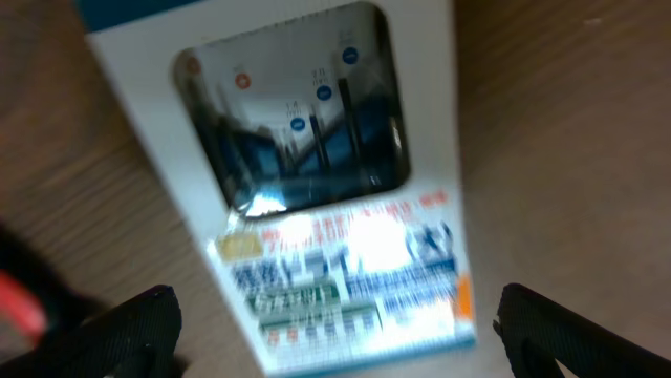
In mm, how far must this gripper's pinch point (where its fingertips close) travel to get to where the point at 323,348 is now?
25

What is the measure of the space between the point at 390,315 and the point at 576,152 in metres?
0.08

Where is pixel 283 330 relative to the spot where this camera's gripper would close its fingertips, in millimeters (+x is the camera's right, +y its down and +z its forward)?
(-15, 10, 12)

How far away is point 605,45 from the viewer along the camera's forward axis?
0.309 ft

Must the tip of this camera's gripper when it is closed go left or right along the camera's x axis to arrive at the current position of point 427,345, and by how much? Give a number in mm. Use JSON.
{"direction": "right", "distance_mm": 32}

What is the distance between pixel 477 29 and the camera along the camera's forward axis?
0.298 feet

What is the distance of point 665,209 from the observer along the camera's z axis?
120mm

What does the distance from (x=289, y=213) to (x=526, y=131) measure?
0.08 meters

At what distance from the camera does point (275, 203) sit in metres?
0.09

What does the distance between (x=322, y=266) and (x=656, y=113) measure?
0.368 ft

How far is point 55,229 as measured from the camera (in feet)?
0.36

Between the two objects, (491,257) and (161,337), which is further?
(491,257)

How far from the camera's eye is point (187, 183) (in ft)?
0.27

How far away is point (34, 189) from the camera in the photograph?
0.10m

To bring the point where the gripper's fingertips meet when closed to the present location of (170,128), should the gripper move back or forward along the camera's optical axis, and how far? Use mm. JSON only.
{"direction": "back", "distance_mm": 17}

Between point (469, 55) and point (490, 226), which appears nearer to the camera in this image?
point (469, 55)

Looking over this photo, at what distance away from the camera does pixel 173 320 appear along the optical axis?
9.3 cm

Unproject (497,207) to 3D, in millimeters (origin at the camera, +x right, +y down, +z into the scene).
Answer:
(56, 7, 116)

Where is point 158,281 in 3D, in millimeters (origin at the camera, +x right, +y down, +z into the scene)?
(-63, 34, 123)

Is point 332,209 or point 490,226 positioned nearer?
point 332,209

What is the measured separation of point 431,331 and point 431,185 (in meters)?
0.05

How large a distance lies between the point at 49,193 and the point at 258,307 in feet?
0.25

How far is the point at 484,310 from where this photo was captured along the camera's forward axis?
0.14 metres

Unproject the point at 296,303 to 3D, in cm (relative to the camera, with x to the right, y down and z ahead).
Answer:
(-1.1, 3.5, 10.1)
